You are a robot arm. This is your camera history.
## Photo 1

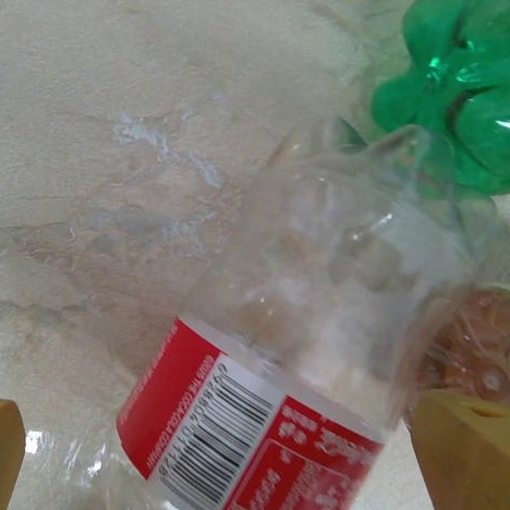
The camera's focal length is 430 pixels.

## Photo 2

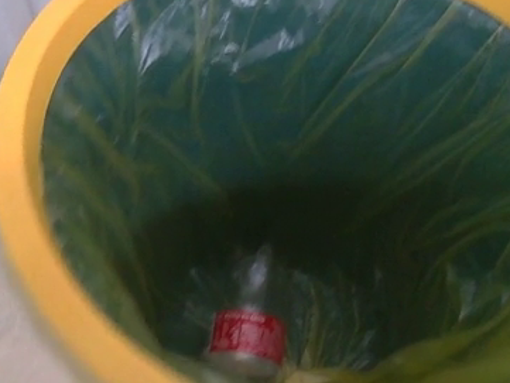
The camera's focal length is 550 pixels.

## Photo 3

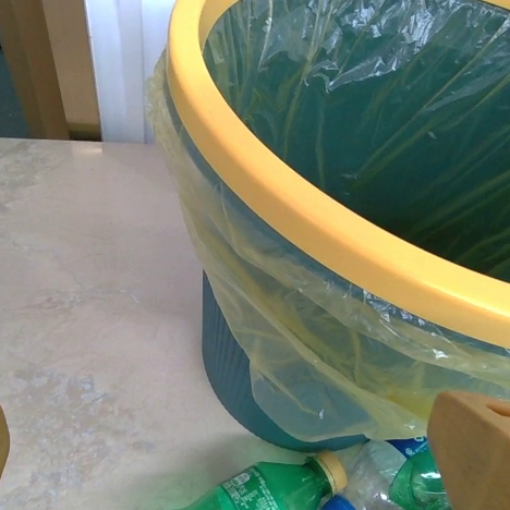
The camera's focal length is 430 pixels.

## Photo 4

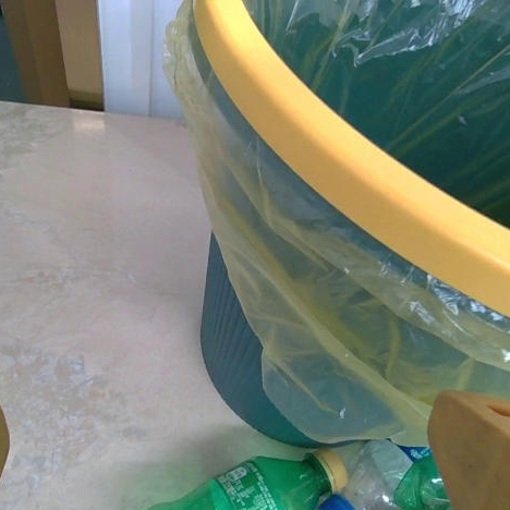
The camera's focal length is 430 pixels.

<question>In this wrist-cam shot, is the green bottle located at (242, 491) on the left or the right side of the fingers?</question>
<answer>Right.</answer>
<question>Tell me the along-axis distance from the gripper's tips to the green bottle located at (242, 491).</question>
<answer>Approximately 11.4 centimetres.</answer>
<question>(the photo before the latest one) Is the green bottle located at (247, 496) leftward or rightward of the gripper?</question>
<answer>Right.</answer>
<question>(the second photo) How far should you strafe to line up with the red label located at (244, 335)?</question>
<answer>0.4 centimetres to the right.</answer>
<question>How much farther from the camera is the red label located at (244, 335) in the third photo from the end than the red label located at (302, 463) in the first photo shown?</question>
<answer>31.8 centimetres.</answer>
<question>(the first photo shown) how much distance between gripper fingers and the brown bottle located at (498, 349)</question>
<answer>Approximately 8.1 centimetres.</answer>
